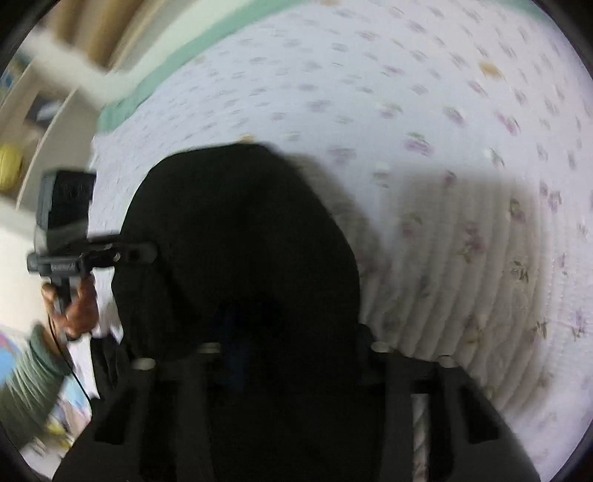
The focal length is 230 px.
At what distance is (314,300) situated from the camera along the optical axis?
0.100 metres

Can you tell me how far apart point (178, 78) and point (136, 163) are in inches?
6.72

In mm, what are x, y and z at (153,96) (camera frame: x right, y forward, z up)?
(-302, 335, 318)

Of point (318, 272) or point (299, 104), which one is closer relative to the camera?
point (318, 272)

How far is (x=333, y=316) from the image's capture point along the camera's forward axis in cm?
9.6

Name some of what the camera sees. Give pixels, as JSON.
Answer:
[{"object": "black garment", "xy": [237, 237]}]

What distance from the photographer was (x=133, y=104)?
0.441 m

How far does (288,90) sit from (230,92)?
3.38 inches

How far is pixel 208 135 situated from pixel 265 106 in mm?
69

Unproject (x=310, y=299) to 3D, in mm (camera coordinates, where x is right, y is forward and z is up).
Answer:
(7, 101, -24)

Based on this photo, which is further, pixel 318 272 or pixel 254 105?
pixel 254 105

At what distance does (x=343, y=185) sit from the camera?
0.111 meters

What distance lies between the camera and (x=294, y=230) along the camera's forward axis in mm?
108

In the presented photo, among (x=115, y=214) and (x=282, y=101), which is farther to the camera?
(x=115, y=214)

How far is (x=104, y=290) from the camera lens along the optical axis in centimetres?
28.6

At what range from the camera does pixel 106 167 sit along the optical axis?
453 millimetres

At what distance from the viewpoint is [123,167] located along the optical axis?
34.0 cm

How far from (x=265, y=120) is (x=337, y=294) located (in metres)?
0.137
